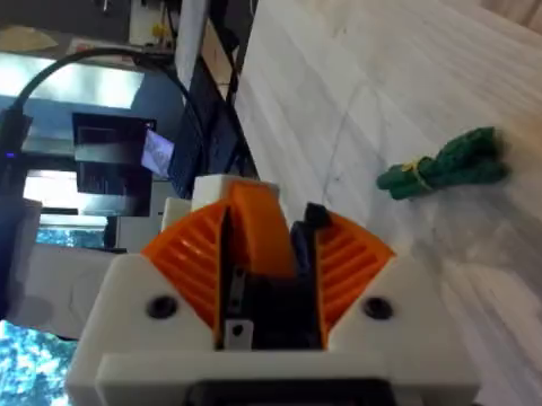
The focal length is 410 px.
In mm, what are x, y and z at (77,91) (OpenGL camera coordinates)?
(-1407, 810, -2959)

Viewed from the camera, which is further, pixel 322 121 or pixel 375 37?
pixel 322 121

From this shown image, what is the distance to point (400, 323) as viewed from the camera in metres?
0.132

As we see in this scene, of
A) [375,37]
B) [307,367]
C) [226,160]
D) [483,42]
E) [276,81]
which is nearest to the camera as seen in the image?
[307,367]

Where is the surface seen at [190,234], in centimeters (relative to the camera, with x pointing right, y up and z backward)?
(-3.4, -1.3, -17.1)

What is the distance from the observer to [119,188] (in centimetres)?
198.4

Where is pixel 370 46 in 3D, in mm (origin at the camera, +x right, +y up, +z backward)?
(94, 149, -391)

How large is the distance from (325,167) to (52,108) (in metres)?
3.135

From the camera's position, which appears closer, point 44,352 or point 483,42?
point 483,42

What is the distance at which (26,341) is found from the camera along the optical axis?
3.024 meters

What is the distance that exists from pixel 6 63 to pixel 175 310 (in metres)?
3.298

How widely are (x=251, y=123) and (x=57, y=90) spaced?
2725 millimetres

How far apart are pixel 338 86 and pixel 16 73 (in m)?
3.094

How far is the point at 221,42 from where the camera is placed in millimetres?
1478

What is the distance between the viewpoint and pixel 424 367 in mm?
118

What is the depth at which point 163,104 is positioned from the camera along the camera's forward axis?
298.1 cm

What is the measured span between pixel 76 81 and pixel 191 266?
3189 mm

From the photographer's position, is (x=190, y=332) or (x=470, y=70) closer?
(x=190, y=332)

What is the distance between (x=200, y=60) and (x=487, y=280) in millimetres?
907

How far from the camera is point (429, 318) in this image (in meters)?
0.134

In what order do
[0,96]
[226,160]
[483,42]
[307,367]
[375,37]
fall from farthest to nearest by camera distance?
[0,96], [226,160], [375,37], [483,42], [307,367]

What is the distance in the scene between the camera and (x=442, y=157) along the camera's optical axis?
0.260 m

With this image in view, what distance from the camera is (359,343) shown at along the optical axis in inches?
4.88
